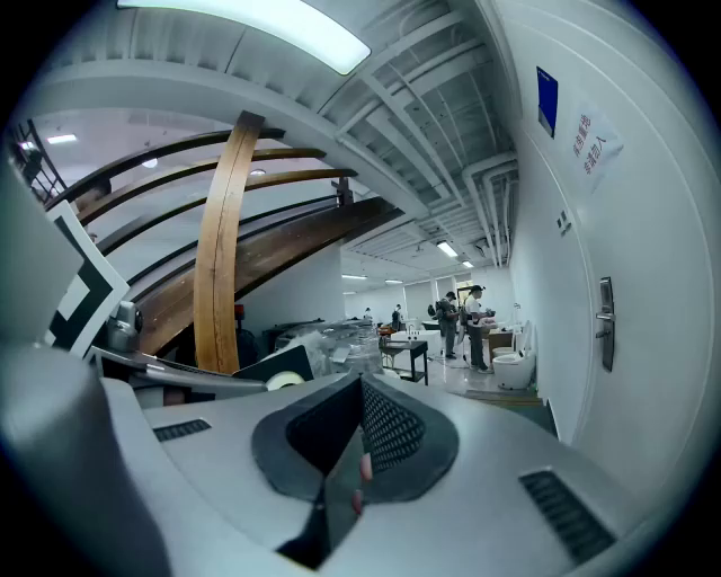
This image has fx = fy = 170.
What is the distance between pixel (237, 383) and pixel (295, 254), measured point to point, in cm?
About 90.3 centimetres.
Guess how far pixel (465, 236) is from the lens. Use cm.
Roughly 317.2 centimetres from the viewpoint.
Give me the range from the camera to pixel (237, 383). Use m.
About 0.088 metres from the camera.
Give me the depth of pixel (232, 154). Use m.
Depth: 0.567 metres.
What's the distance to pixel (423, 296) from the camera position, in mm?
The depth is 5012 millimetres.
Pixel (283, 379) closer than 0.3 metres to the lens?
yes
